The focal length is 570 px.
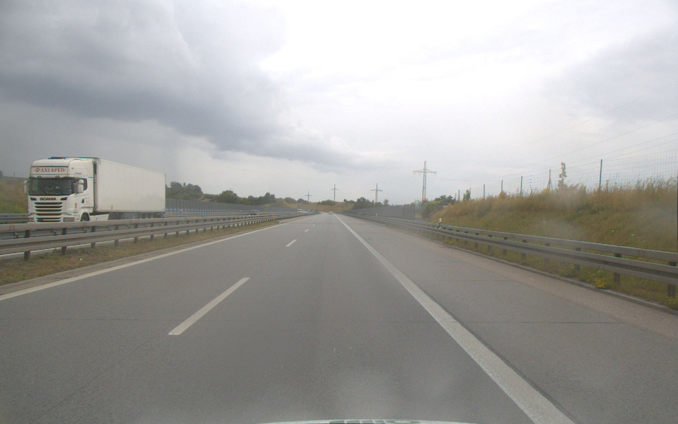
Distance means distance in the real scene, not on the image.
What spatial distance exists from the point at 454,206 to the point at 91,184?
100 ft

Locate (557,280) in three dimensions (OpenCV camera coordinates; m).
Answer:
(5.18, 1.66, 13.88)

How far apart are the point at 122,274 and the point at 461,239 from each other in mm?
18938

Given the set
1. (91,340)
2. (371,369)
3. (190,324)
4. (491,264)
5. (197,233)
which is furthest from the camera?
(197,233)

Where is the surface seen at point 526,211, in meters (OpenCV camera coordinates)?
(8.61, 0.13, 27.01)

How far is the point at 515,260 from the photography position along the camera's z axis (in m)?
18.6

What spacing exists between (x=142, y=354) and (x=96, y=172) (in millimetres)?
28769

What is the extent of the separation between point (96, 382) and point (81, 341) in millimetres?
1774

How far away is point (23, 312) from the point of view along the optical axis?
332 inches

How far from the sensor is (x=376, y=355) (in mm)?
6127

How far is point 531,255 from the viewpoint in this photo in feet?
61.1

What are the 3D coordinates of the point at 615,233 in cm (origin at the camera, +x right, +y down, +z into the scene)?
(793, 70, 1668)

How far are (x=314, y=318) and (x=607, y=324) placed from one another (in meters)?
4.07

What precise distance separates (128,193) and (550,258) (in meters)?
28.6

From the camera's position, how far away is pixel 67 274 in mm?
13609

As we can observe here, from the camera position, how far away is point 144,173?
40005mm

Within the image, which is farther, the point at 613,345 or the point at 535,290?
the point at 535,290

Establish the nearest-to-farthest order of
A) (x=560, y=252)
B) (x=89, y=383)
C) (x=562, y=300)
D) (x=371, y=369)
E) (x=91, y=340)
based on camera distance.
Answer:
(x=89, y=383), (x=371, y=369), (x=91, y=340), (x=562, y=300), (x=560, y=252)

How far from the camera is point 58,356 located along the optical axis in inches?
232

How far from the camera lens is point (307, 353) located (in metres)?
6.12

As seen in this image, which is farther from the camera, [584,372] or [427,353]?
[427,353]

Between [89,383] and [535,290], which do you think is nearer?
[89,383]

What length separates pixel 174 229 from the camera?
2640 centimetres
